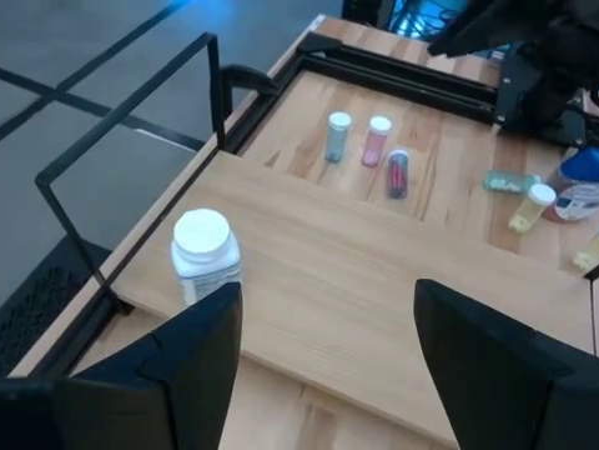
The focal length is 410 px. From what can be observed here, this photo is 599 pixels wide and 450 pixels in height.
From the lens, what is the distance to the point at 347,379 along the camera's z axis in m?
0.313

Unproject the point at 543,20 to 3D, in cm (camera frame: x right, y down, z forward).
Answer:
(20.8, -17.4, 34.7)

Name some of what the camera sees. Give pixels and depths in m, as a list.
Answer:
- white bottle (201, 255): 0.278 m

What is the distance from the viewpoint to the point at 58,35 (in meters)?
2.200

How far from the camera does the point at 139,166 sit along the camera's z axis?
1.621 meters

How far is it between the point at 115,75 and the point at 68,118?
375mm

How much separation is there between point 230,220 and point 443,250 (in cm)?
21.1

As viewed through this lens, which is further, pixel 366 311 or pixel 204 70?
pixel 204 70

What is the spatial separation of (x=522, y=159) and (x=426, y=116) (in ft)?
0.477

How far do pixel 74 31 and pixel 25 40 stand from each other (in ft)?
0.824

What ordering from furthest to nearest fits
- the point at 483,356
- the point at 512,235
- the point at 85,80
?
the point at 85,80
the point at 512,235
the point at 483,356

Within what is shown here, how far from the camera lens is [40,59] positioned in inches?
80.57

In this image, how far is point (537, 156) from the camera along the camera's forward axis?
1.869 feet

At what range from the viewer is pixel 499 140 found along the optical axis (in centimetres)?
58.7

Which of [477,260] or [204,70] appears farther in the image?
[204,70]

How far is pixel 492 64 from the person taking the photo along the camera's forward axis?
2.313 feet

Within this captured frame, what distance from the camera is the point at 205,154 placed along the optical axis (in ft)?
1.661

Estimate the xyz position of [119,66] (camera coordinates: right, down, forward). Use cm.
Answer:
(-93.3, -81.6, 206.4)
